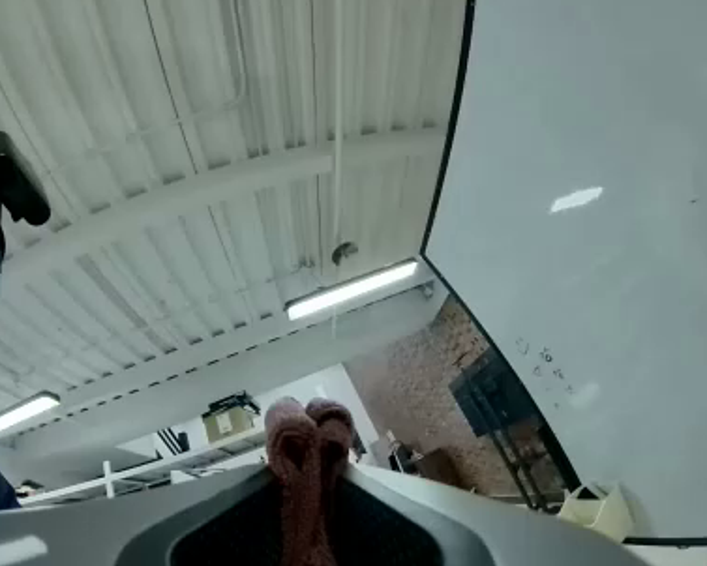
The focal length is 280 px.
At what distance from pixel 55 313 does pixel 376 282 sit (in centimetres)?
255.6

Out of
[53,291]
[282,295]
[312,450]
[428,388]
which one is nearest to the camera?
[312,450]

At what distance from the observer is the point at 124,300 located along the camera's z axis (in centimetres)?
172.0

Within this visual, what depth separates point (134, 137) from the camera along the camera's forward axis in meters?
1.137

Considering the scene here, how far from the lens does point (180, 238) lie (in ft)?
5.420

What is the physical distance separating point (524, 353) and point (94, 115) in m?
1.872

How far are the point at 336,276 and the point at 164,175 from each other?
1.673 meters

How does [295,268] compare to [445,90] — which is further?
[295,268]

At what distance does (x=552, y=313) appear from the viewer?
1.461 ft

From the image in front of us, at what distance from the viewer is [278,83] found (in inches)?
51.55

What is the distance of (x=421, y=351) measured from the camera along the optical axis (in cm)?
336.7

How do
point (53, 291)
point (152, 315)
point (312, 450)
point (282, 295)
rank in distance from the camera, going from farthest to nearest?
point (282, 295)
point (152, 315)
point (53, 291)
point (312, 450)

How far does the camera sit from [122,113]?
3.379 ft

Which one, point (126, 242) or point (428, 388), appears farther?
point (428, 388)

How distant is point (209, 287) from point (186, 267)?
290mm

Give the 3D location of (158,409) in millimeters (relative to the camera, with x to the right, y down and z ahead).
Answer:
(-2105, 1324, 2402)

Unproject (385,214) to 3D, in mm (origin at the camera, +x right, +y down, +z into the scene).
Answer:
(262, -560, 2332)

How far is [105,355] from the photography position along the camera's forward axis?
6.390ft

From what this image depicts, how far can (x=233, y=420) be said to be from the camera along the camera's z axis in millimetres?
1904

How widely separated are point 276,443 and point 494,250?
0.553 metres

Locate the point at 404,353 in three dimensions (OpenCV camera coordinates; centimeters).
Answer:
(69.4, 93.0, 370.7)

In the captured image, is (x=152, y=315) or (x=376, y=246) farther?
(x=376, y=246)

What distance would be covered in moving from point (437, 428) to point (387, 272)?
230.1cm
